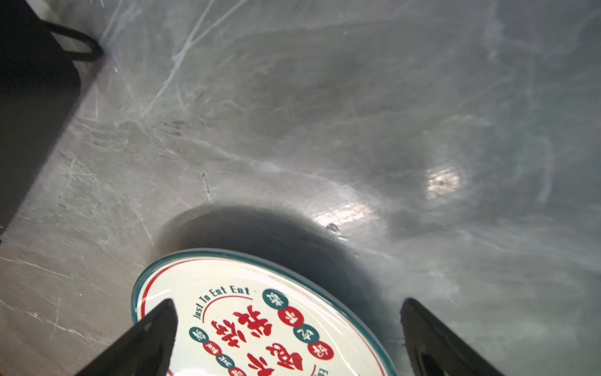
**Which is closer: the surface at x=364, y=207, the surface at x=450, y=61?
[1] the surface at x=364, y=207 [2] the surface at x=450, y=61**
2

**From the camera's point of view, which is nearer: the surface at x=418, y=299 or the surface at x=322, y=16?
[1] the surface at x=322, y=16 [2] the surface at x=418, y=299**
1

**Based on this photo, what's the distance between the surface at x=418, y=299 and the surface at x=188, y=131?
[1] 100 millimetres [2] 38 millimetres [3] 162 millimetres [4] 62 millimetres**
3

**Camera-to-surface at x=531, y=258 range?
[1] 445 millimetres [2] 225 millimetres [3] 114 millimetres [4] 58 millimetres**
3

